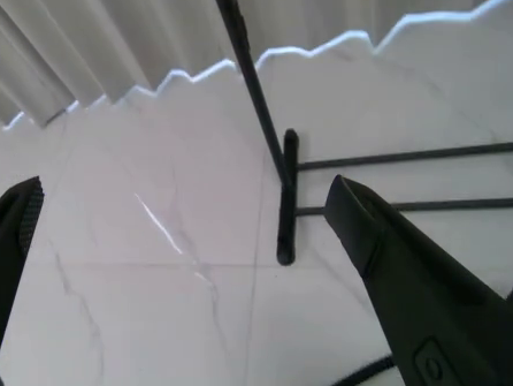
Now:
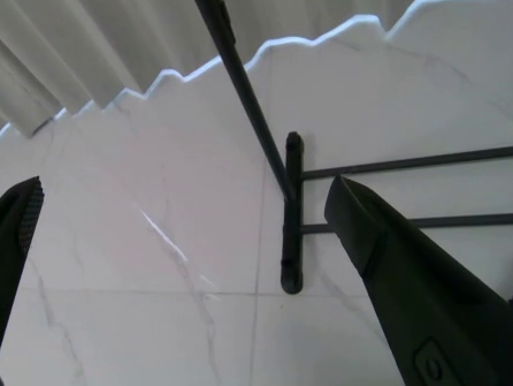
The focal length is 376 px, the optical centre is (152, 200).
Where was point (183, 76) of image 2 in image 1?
[190, 77]
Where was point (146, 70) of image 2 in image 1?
[157, 69]
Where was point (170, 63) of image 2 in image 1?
[180, 64]
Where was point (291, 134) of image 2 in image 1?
[288, 130]
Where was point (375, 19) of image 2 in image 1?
[365, 35]
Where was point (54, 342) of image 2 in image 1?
[70, 309]
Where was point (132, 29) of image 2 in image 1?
[148, 31]
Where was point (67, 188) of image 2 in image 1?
[80, 174]
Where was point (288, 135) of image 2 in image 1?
[285, 131]
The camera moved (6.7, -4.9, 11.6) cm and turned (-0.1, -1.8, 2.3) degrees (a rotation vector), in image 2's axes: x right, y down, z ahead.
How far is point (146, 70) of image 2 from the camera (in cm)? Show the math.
In image 1: (157, 69)
Lens distortion: small
Without the rotation = (157, 69) rotated by (0.1, 1.8, -2.3) degrees = (164, 68)
Disparity in x = 164 − 146 = 18 px
Pixels from centre = 164 − 152 = 12 px
Depth = (focal length × move right − pixels from centre × move ahead) / disparity = (376 × 6.7 − 12 × 11.6) / 18 = (2519.2 − 139.2) / 18 = 2380 / 18 = 132.2 cm
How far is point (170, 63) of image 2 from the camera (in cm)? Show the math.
In image 1: (180, 64)
Lens distortion: small
Without the rotation = (180, 64) rotated by (0.1, 1.8, -2.3) degrees = (186, 62)
Disparity in x = 186 − 170 = 16 px
Pixels from centre = 186 − 152 = 34 px
Depth = (focal length × move right − pixels from centre × move ahead) / disparity = (376 × 6.7 − 34 × 11.6) / 16 = (2519.2 − 394.4) / 16 = 2124.8 / 16 = 132.8 cm
